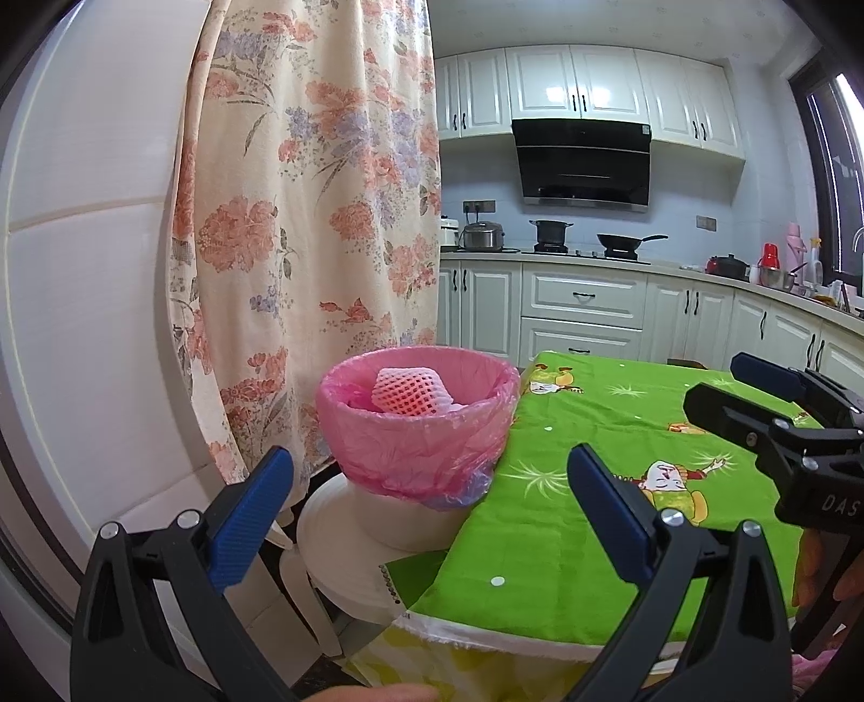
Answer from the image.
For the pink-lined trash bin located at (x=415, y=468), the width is 19 cm.
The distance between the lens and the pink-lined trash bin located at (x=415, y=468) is 30 cm.
